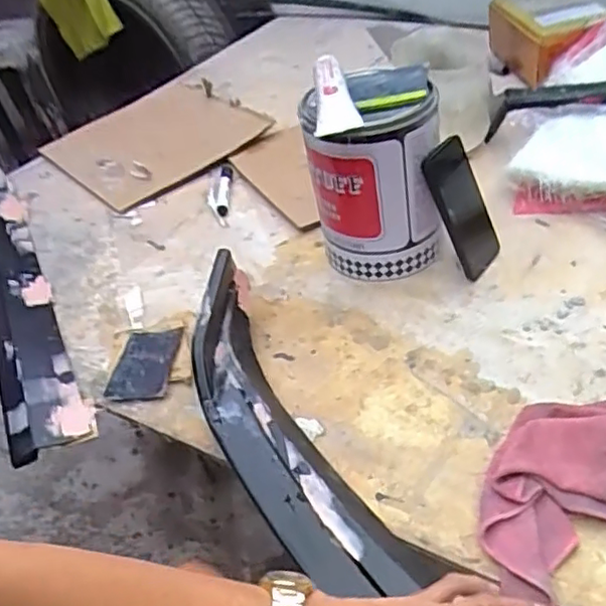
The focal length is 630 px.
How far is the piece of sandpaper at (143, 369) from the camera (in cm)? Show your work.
Opposite edges: (104, 398), (183, 327)
Physical span ≈ 12.7 cm
Apparent span = √((183 − 104)² + (398 − 327)²) = 106 px
Distance = focal length × physical span / apparent span = 630 × 12.7 / 106 = 75.5 cm
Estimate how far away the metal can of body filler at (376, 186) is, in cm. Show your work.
Opposite edges: (368, 69), (368, 280)
Physical span ≈ 26.8 cm
Apparent span = 280 − 69 = 211 px
Distance = focal length × physical span / apparent span = 630 × 26.8 / 211 = 80.0 cm
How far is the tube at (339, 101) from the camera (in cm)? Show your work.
Opposite edges: (318, 57), (340, 133)
Physical span ≈ 9.0 cm
Apparent span = √((340 − 318)² + (133 − 57)²) = 79 px
Distance = focal length × physical span / apparent span = 630 × 9.0 / 79 = 71.8 cm
